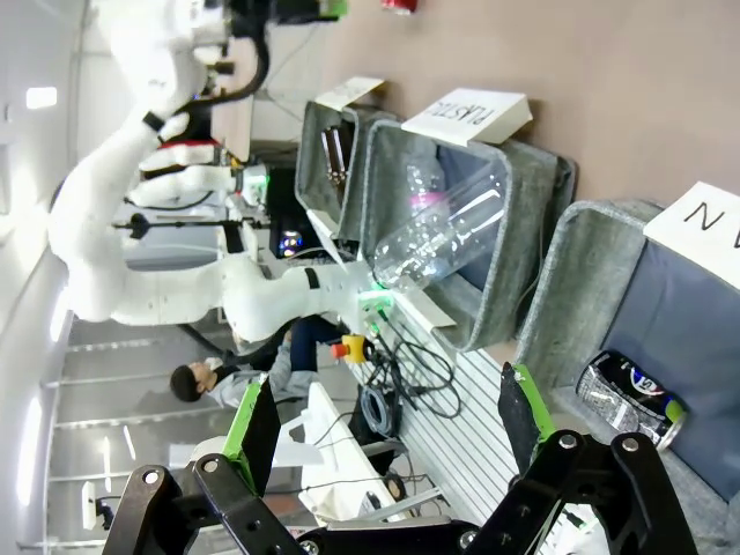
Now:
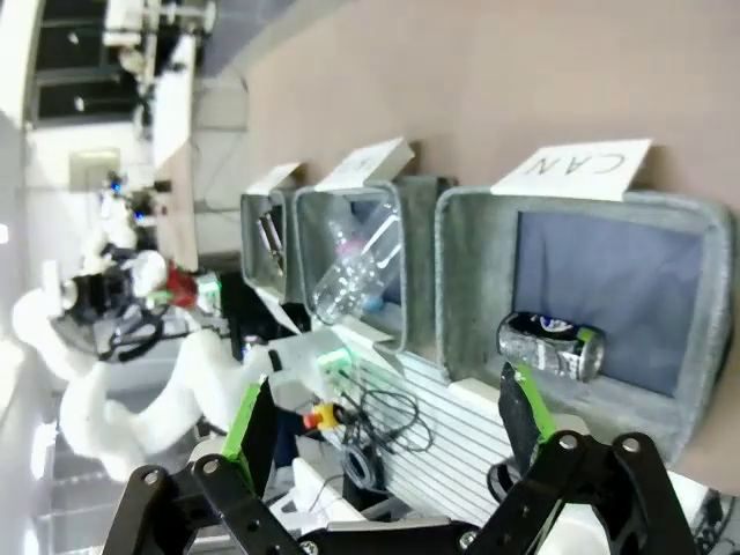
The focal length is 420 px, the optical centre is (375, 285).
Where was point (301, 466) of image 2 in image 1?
[317, 390]
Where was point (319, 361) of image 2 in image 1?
[360, 296]
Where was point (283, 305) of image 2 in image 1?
[335, 240]
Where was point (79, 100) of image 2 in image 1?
out of view
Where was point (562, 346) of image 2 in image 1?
[647, 416]
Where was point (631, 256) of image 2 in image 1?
out of view
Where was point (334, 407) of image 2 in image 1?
[365, 343]
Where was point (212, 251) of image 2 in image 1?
[266, 139]
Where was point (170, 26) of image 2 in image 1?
out of view
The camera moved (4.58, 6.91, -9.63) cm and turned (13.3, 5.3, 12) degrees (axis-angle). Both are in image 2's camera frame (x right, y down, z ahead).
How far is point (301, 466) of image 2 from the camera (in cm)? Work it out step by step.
In image 1: (317, 390)
Lens distortion: too large to triangulate
Depth by eye: about 113.7 cm
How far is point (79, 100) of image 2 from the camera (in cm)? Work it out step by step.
In image 1: out of view, so can't triangulate
Depth by eye: about 334.0 cm
